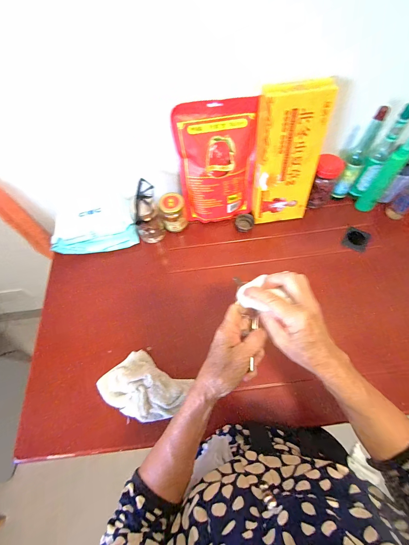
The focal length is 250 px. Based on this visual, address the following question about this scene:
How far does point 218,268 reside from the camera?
2.373 ft

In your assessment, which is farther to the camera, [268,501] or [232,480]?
[232,480]

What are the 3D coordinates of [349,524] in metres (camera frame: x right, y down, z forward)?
(0.122, 0.211, 0.207)

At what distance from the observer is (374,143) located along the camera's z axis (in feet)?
1.92

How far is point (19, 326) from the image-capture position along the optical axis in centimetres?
140.6

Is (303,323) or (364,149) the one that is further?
(364,149)

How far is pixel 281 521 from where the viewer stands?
211 mm

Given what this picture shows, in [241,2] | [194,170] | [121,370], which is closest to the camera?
[121,370]

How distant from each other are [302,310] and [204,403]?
157mm

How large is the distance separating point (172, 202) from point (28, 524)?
160.6 centimetres

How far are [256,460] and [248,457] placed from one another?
1.3 cm

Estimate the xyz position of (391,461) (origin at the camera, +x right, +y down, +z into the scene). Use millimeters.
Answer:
(219, 221, 288)

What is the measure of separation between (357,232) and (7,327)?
66.63 inches

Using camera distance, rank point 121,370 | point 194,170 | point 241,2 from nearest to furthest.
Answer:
point 121,370, point 194,170, point 241,2

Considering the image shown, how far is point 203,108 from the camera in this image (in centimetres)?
50.4

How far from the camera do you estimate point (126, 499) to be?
282mm

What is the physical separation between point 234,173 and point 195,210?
141mm

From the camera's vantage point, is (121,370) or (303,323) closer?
(303,323)

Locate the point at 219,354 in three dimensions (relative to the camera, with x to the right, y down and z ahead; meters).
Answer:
(0.018, 0.100, 0.303)

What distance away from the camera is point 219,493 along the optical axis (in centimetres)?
26.8

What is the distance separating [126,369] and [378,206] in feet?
2.49

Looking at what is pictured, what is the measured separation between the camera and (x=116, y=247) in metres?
0.67

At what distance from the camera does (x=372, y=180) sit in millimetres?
629
